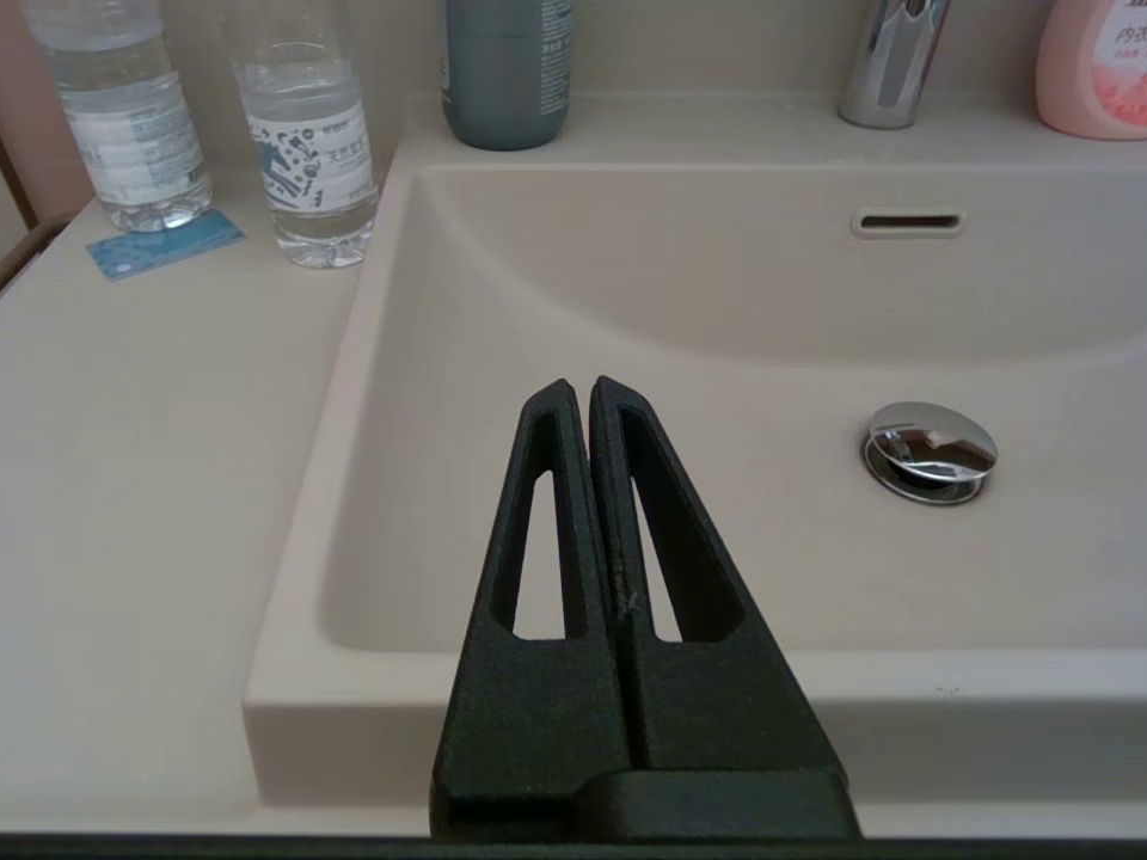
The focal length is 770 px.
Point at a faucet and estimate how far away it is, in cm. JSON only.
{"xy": [908, 57], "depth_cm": 44.8}
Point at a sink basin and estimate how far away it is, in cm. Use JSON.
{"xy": [1024, 631], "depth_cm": 34.6}
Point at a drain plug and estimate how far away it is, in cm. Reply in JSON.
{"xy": [928, 452], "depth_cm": 41.6}
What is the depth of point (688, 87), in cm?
51.6
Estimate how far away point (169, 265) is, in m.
0.461
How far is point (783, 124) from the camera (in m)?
0.480
